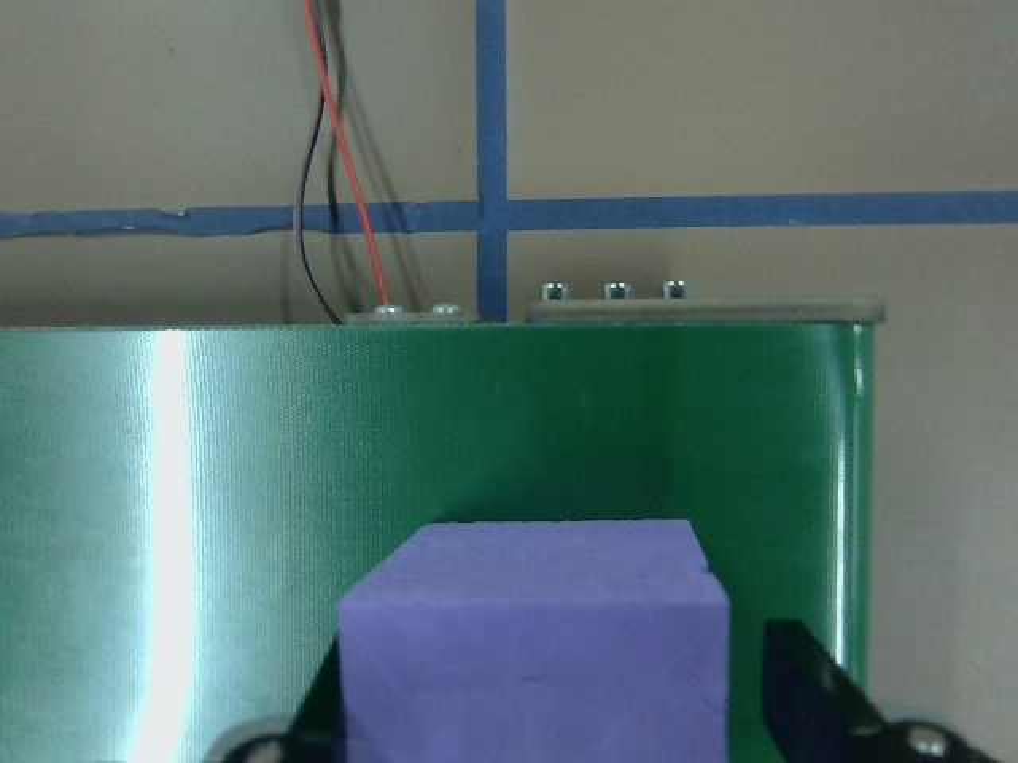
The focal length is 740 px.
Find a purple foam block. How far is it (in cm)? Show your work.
Pixel: (503, 642)
Edges: (341, 641), (727, 641)
Span in the image = 727 - 341 = 386 px
Actual span: about 6.6 cm
Depth = focal length * actual span / span in the image = 740 * 6.6 / 386 = 12.7 cm
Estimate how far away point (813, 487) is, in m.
0.165
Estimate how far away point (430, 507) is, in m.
0.172
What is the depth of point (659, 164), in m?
0.234
